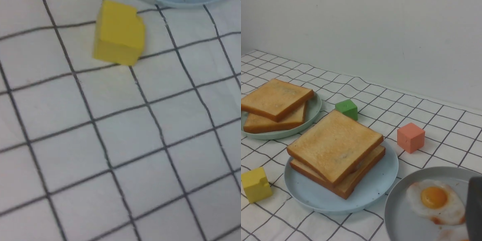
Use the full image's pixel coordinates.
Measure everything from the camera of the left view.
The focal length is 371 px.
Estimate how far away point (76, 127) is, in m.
0.287
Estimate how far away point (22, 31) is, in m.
0.293
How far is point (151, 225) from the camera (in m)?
0.283
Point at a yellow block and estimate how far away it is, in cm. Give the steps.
Pixel: (119, 33)
Endpoints: (115, 63), (125, 5)
Apparent size = sqrt((125 - 115)^2 + (63 - 5)^2) = 59 px
Physical size: about 4.7 cm
Distance = focal length * physical size / apparent size = 371 * 4.7 / 59 = 29.6 cm
